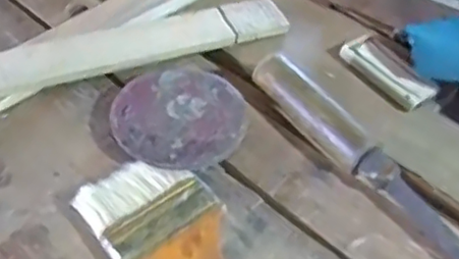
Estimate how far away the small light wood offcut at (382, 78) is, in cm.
48.8
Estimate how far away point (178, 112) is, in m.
0.440
